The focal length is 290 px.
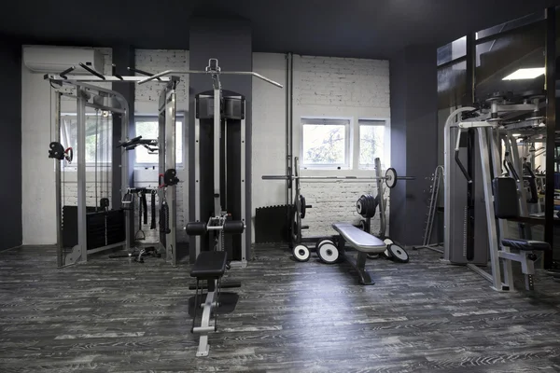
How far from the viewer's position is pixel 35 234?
172 inches

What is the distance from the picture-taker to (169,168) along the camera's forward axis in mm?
3354

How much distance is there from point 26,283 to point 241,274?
83.0 inches

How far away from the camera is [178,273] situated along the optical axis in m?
3.17

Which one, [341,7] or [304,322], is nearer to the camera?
[304,322]

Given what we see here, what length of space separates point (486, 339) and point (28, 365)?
111 inches

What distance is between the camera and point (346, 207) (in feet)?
15.6

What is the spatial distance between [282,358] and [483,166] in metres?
2.63

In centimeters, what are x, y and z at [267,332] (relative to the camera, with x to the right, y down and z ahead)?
(-9, 101, 197)

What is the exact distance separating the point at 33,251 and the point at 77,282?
5.95 feet

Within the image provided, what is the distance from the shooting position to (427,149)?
14.3 ft

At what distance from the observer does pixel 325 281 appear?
2.96 meters

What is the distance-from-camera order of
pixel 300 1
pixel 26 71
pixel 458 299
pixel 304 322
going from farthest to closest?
pixel 26 71 > pixel 300 1 > pixel 458 299 > pixel 304 322

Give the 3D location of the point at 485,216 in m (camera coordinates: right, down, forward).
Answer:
(2.46, 0.36, 3.41)

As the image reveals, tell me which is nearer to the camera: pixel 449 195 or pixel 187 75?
pixel 449 195

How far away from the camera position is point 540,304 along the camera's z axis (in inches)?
95.4

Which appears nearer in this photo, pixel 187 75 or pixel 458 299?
pixel 458 299

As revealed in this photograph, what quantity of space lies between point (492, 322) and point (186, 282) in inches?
105

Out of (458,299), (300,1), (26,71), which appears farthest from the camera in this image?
(26,71)

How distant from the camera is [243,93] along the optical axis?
3.55 m

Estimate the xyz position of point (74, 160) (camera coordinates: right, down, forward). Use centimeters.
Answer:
(-331, -41, 459)

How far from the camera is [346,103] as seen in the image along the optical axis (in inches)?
187

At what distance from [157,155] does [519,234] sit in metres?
5.23
